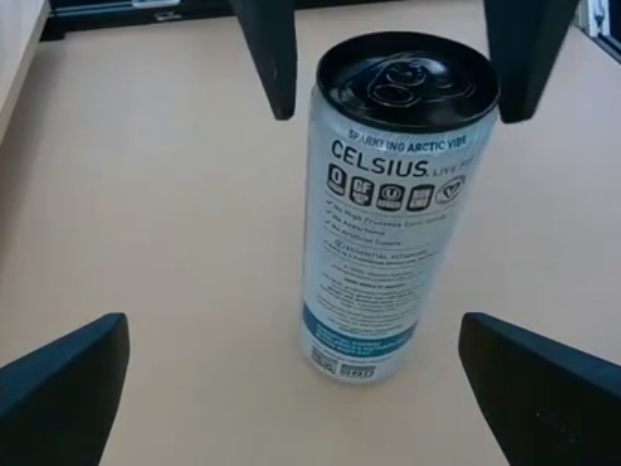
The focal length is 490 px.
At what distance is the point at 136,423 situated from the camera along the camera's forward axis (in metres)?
0.22

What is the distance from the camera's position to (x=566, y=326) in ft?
0.92

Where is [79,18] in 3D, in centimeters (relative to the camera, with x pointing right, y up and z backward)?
(-24.3, 22.6, -48.8)

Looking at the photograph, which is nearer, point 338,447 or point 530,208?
point 338,447

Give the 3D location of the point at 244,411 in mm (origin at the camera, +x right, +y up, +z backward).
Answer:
(-33, -87, -231)

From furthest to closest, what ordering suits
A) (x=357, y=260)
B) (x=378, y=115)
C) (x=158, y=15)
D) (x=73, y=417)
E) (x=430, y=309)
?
(x=158, y=15) → (x=430, y=309) → (x=357, y=260) → (x=378, y=115) → (x=73, y=417)

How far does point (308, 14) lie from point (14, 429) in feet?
1.78

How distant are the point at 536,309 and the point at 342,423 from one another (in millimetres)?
132

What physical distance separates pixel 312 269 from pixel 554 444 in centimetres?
12.0

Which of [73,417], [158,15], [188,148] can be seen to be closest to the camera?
[73,417]

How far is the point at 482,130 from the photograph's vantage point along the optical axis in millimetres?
141

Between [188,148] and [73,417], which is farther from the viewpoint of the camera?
[188,148]

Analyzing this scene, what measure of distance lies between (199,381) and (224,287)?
0.06 m

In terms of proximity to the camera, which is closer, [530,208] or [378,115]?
[378,115]

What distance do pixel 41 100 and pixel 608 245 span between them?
0.45 metres

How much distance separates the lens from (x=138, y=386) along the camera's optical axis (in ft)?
0.77

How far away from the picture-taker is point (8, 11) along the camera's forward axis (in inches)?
16.41

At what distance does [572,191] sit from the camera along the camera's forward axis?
357 mm

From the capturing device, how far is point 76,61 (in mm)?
452

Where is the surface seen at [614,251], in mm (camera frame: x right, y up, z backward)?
(185, -12, -320)

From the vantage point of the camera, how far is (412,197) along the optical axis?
0.483 ft

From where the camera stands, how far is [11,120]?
15.14 inches

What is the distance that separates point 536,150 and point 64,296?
349mm
